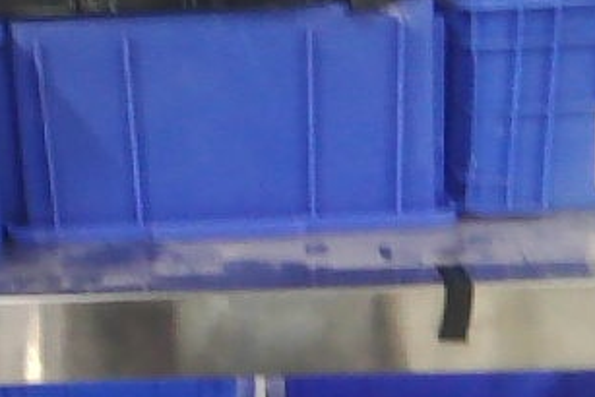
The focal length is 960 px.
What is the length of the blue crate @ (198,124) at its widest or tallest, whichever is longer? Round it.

33 centimetres

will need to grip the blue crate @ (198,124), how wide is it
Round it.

16 centimetres

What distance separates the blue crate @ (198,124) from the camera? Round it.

74 centimetres

